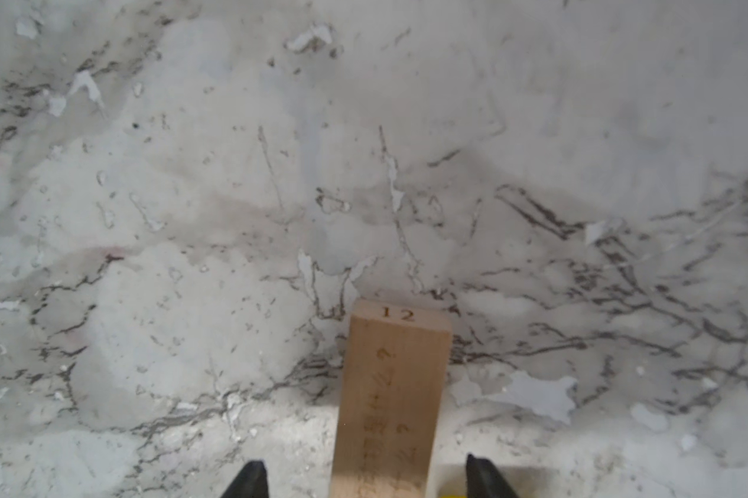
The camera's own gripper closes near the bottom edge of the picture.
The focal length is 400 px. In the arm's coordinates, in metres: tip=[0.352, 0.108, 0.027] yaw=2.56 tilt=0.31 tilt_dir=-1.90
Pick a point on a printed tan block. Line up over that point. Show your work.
Printed tan block: at (386, 449)
Where the gripper would land: (361, 468)
Offset right in the image ≈ 0.007 m
Offset up in the image ≈ 0.006 m
Image right, in the arm's axes = (cos(yaw), sin(yaw)) = (cos(2.56), sin(2.56)) = (-0.836, 0.549)
Image up, in the arm's axes = (-sin(yaw), cos(yaw)) = (-0.549, -0.836)
Move = offset right × image right + offset up × image up = 0.007 × (-0.836, 0.549) + 0.006 × (-0.549, -0.836) = (-0.009, -0.001) m
New position = tip + move = (0.352, 0.108) + (-0.009, -0.001) = (0.343, 0.107) m
Length of the move = √((-0.009)² + (-0.001)²) = 0.009 m
Lined up already (within 0.02 m)? 0.009 < 0.02, so yes
